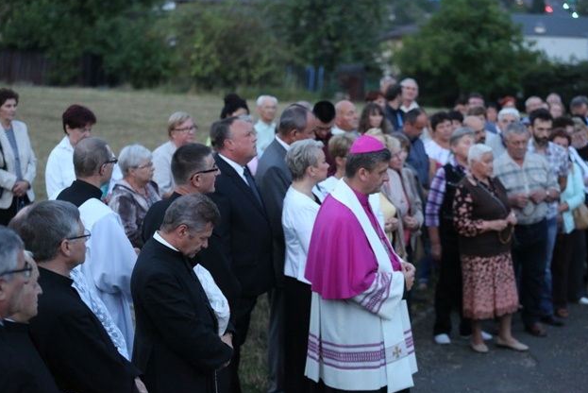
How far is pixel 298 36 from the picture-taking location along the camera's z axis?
39325mm

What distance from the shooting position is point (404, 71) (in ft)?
176

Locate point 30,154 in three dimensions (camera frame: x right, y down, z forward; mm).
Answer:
(-2631, -420, 8344)

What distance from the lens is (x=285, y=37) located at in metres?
38.6

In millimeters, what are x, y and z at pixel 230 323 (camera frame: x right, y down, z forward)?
(-361, 724, 4762)

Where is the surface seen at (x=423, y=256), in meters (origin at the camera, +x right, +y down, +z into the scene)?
(1.42, 0.66, 9.15)

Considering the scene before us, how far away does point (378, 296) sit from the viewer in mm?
5052

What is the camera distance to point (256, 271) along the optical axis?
5976 millimetres

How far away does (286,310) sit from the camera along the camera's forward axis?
20.6 feet

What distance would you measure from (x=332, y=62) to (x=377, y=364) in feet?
118

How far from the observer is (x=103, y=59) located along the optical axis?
132 feet

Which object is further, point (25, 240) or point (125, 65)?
point (125, 65)

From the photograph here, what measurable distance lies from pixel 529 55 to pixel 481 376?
161ft

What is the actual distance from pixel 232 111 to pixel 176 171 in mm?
3958

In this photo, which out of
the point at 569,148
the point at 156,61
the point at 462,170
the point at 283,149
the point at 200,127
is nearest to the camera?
the point at 283,149

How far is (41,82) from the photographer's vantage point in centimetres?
3835

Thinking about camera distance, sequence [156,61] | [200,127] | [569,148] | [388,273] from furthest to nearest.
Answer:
[156,61], [200,127], [569,148], [388,273]

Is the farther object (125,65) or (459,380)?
(125,65)

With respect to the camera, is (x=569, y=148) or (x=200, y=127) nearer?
(x=569, y=148)

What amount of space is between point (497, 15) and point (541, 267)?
4954 cm

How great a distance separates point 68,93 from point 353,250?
70.2ft

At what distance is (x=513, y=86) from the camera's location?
163 feet

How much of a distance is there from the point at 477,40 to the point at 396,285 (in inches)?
2017
